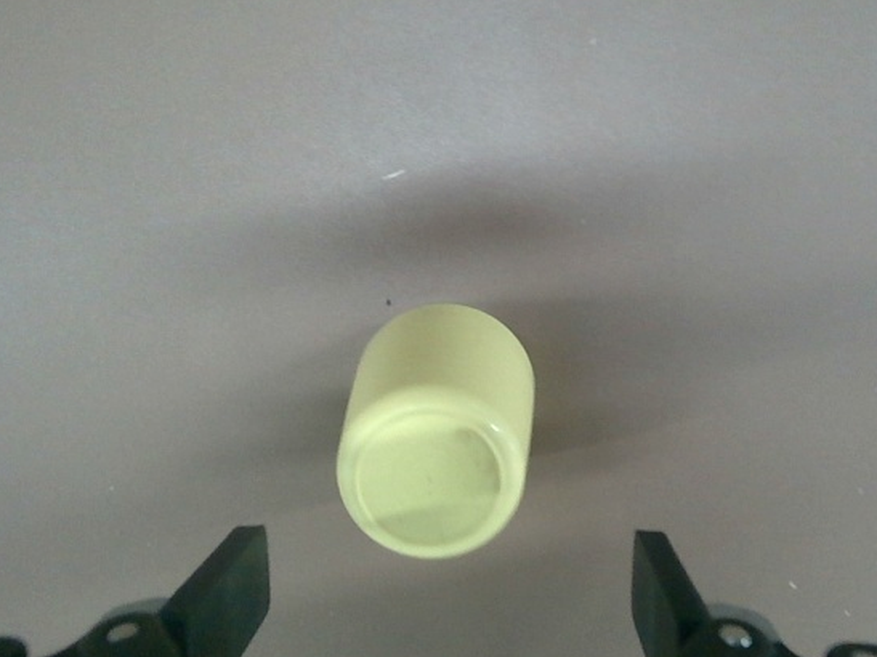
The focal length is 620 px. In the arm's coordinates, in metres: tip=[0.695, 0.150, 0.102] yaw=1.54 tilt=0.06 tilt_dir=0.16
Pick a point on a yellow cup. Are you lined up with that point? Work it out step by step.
Yellow cup: pixel (438, 420)
Spot straight below the gripper: (460, 504)
Error right in the image ≈ -0.005 m
Error up in the image ≈ 0.027 m
Image right, in the arm's axes = (cos(yaw), sin(yaw)) = (cos(1.54), sin(1.54)) = (0.031, 1.000)
Image up, in the arm's axes = (-sin(yaw), cos(yaw)) = (-1.000, 0.031)
Move = error right × image right + error up × image up = -0.005 × (0.031, 1.000) + 0.027 × (-1.000, 0.031) = (-0.027, -0.004) m
New position = tip + move = (0.695, 0.150) + (-0.027, -0.004) = (0.668, 0.146) m
Length of the move = √((-0.027)² + (-0.004)²) = 0.027 m
Lined up (within 0.02 m)? 0.027 ≥ 0.02, so no
